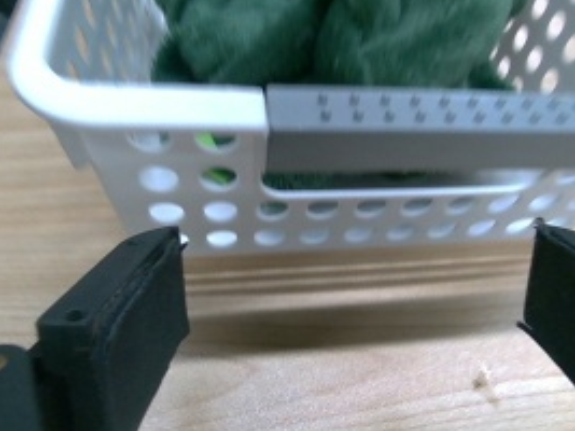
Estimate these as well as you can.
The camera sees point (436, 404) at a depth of 13.4 cm.
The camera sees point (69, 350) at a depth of 6.4 cm.
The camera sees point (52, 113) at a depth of 8.9 cm.
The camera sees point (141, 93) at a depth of 9.1 cm.
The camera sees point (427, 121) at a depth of 9.3 cm.
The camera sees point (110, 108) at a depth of 8.9 cm.
